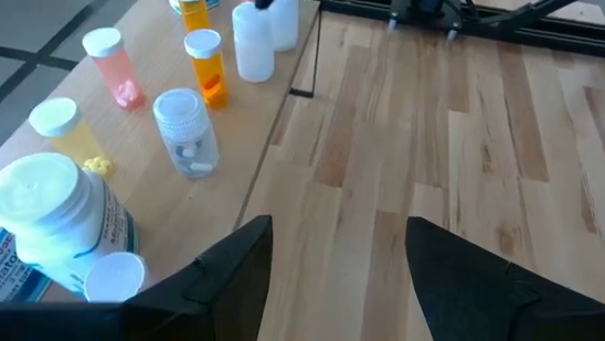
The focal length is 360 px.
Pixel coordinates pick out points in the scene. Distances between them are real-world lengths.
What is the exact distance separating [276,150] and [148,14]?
0.214m

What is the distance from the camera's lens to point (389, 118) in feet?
1.691

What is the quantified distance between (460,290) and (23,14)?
272.4 cm

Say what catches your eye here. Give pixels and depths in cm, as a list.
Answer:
- big white bottle (53,219): 16.0 cm
- yellow bottle (69,136): 22.7 cm

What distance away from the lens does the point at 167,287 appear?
6.4 centimetres

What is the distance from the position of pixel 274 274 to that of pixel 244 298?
1.045 feet

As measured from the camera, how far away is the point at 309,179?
0.452m

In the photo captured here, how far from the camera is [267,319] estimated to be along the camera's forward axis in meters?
0.355

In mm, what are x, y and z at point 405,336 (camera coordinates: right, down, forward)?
(102, 164, 349)

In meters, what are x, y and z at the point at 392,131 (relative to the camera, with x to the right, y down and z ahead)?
(0.127, -0.055, 0.501)

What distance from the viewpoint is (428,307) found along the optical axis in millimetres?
89

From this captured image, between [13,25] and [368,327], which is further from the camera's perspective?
[13,25]

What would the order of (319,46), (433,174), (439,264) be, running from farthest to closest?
(319,46), (433,174), (439,264)

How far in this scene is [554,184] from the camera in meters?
0.454

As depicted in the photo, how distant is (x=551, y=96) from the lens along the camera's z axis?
55.2 cm

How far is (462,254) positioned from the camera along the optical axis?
0.078 metres

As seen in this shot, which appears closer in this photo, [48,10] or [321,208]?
[321,208]

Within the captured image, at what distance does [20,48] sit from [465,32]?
220.9 cm
